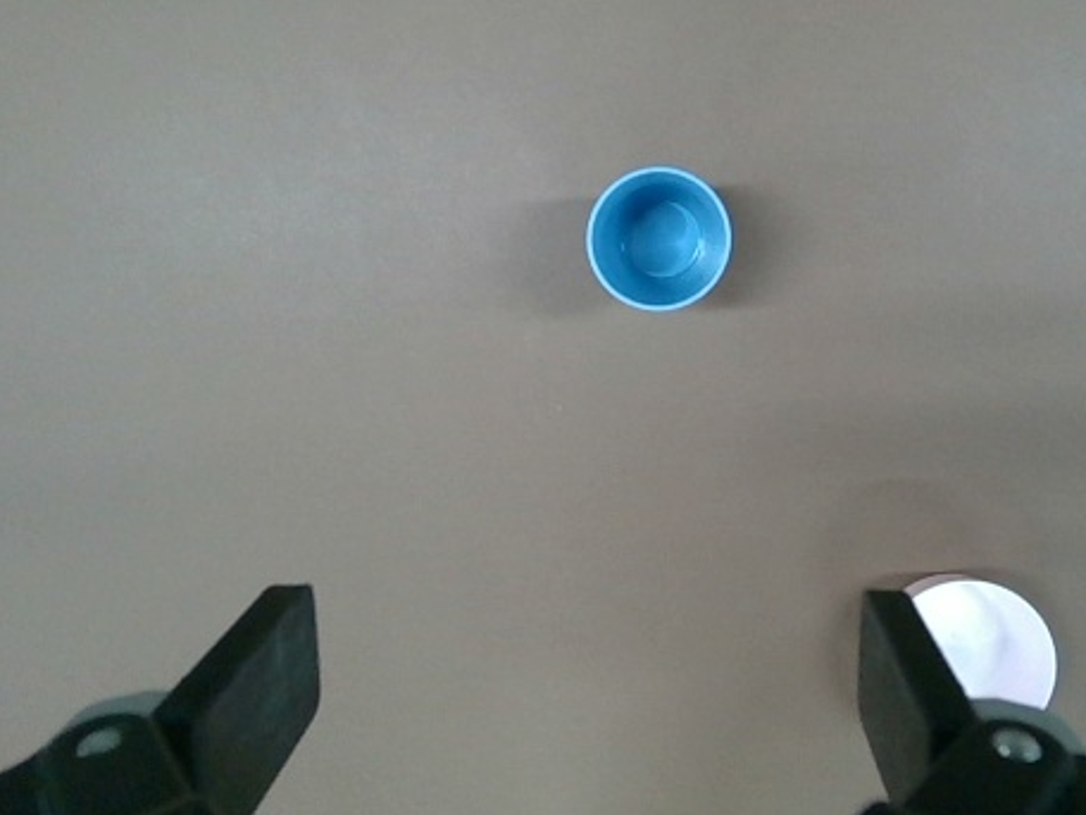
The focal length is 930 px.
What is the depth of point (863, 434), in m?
0.640
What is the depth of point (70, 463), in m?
0.658
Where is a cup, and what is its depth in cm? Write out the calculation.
Location: (656, 232)
Edges: (587, 239), (729, 239)
Size in the image = 729 - 587 = 142 px
Physical size: about 8.7 cm
Depth = focal length * physical size / size in the image = 930 * 8.7 / 142 = 57.0 cm
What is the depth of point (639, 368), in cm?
64.2
